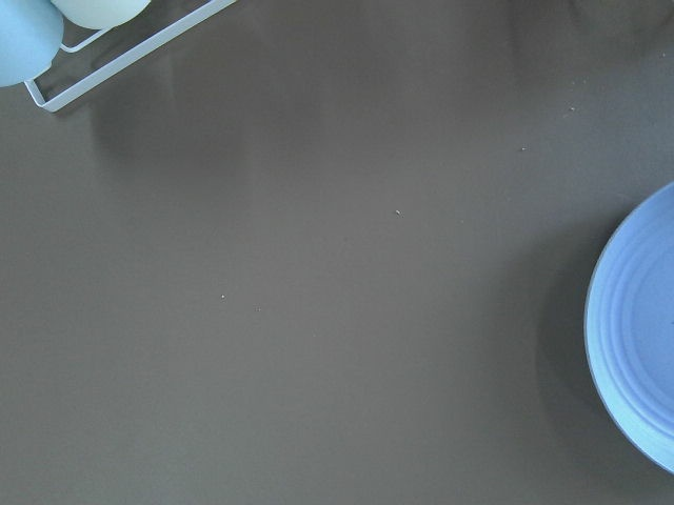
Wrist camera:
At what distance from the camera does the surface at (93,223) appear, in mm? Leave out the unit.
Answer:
384
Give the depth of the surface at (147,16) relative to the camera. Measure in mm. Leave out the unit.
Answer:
382
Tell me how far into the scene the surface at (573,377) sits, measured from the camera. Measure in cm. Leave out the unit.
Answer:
36.3
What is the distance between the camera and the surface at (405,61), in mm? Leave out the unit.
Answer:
370
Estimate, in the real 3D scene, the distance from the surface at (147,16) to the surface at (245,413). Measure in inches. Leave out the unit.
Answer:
12.5
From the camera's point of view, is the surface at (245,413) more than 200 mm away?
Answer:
Yes
